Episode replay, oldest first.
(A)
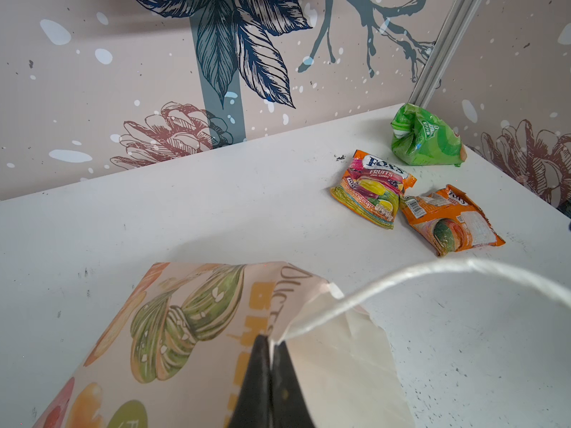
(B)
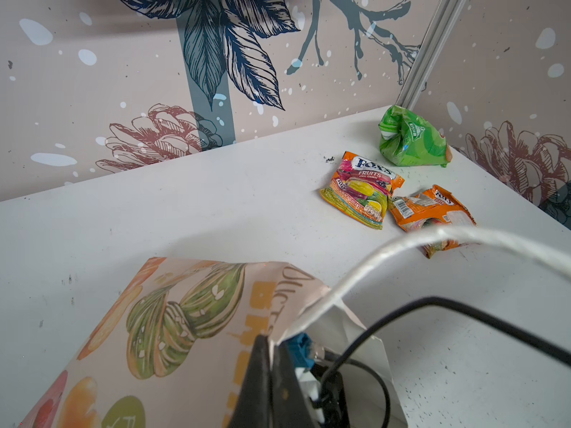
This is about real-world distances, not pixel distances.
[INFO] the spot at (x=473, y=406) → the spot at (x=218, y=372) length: 37.7 cm
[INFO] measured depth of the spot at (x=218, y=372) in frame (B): 9.6 cm
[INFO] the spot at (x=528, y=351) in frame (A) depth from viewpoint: 36.3 cm
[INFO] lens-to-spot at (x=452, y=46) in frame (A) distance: 66.7 cm
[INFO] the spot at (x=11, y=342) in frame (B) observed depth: 29.1 cm
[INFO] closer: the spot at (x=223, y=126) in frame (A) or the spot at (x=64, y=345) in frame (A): The spot at (x=64, y=345) in frame (A)
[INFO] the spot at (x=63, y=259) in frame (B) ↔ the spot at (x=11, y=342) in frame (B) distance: 11.5 cm
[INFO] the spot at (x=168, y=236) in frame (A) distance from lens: 41.4 cm
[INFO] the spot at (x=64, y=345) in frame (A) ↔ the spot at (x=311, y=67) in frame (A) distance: 65.8 cm
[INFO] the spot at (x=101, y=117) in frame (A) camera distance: 43.0 cm
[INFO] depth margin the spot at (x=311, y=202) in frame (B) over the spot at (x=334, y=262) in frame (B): 7.8 cm
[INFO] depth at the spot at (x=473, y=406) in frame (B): 32.0 cm
